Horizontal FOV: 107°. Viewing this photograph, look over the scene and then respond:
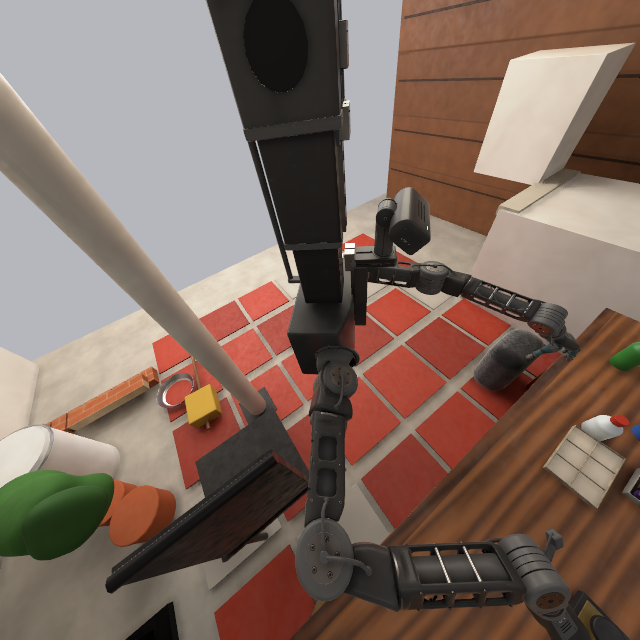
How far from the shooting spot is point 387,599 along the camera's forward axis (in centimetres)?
36.3

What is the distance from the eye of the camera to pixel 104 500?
1.025 metres

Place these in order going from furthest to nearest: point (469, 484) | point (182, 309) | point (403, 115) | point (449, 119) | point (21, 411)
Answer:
point (403, 115) > point (449, 119) > point (21, 411) > point (182, 309) > point (469, 484)

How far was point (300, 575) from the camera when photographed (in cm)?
37.4

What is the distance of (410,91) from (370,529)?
14.210 feet

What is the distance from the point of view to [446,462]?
150.7cm

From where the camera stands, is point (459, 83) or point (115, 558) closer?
point (115, 558)

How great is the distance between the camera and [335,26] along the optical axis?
28.1 cm

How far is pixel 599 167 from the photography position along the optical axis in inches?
77.37

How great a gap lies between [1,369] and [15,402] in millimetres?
348

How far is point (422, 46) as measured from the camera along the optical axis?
99.72 inches

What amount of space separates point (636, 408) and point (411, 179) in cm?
349.3

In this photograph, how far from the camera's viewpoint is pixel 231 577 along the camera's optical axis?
1312 mm

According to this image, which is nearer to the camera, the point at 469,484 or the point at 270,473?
the point at 270,473

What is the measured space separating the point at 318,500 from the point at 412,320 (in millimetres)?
2055

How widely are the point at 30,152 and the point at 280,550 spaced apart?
195.4 cm

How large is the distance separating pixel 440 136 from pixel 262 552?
4.239 metres

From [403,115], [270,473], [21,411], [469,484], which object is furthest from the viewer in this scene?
[403,115]

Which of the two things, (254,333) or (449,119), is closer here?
(254,333)

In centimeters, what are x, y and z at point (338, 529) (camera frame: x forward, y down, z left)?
(40.8, 36.4, -3.2)

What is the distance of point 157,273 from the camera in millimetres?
881

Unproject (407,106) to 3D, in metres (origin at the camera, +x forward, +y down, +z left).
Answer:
(2.969, -2.699, -1.106)

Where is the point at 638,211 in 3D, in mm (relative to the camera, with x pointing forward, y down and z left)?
(1495, -690, -2027)
